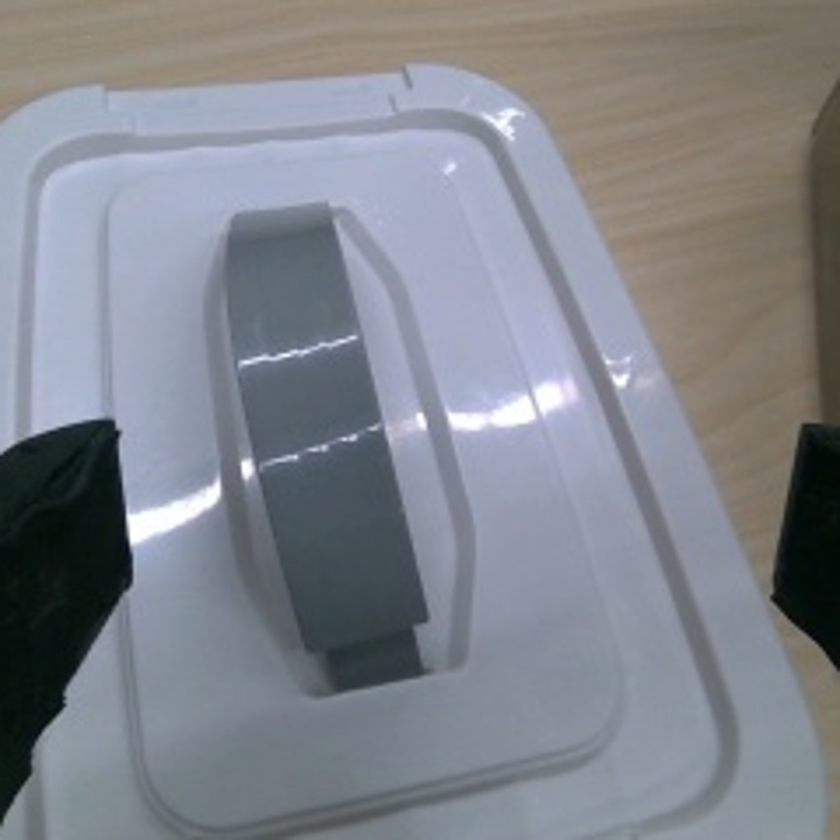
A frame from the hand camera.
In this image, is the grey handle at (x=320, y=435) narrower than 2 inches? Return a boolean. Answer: True
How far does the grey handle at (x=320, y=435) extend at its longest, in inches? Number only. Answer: 3.9
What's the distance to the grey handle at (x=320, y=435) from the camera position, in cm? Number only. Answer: 14.1
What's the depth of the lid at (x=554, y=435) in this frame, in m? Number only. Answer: 0.186
